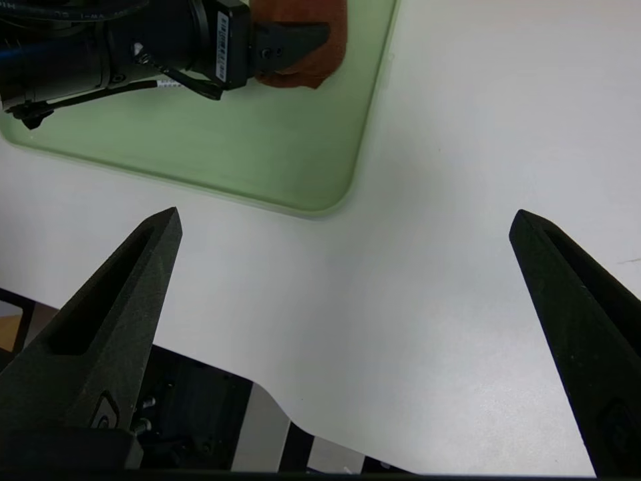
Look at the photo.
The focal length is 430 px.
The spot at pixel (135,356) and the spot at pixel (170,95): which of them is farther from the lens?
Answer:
the spot at pixel (170,95)
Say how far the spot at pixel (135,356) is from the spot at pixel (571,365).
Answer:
approximately 8.9cm
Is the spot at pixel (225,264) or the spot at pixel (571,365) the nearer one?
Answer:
the spot at pixel (571,365)
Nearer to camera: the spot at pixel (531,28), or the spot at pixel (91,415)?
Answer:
the spot at pixel (91,415)
